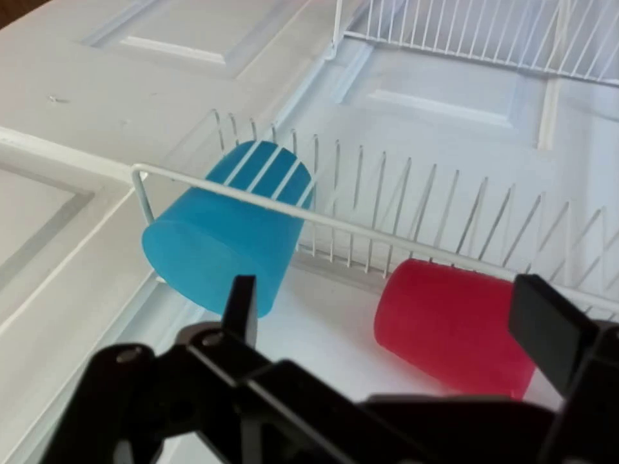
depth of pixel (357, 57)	21.9 in
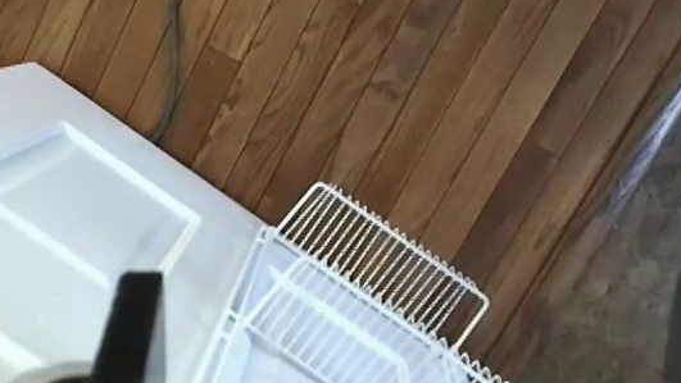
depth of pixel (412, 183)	56.1 in
